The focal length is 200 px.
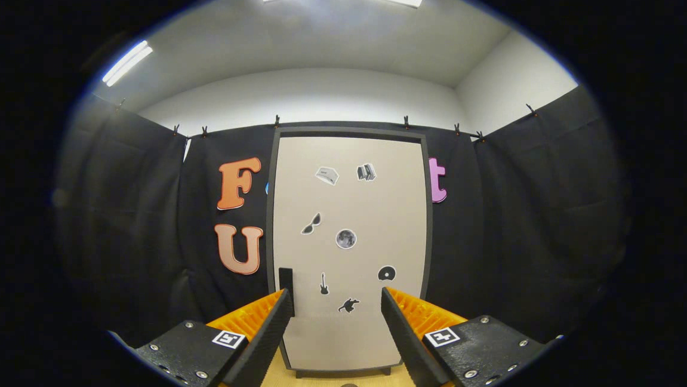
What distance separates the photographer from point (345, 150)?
16.49 inches

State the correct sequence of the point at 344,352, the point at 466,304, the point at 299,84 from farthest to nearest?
the point at 299,84
the point at 466,304
the point at 344,352

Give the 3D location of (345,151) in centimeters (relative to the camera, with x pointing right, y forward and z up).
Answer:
(0.6, 41.8, 10.6)

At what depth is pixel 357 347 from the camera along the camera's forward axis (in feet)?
1.096

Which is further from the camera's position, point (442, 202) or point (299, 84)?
point (299, 84)

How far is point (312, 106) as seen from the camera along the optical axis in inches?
53.76

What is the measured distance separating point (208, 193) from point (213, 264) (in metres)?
0.454

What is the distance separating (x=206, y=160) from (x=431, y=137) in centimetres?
133.7

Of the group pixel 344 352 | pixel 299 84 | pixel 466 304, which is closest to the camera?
pixel 344 352

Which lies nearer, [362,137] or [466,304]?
[362,137]

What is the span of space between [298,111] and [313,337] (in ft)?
4.977

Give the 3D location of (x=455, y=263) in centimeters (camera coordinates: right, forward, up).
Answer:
(62.9, 88.9, -42.7)

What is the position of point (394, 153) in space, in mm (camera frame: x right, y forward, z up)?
(115, 423, 104)

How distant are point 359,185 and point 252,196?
69.4cm

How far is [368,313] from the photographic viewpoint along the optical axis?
0.352m

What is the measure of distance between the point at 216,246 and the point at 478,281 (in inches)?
59.74

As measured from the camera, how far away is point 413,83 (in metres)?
1.547

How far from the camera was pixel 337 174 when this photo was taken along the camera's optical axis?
0.407 meters

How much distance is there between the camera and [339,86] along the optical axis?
1445 millimetres

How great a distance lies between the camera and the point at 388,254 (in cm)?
38.0

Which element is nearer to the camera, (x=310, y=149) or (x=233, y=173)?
(x=310, y=149)

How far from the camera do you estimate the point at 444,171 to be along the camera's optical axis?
3.291 feet

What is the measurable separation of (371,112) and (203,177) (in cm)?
128.5
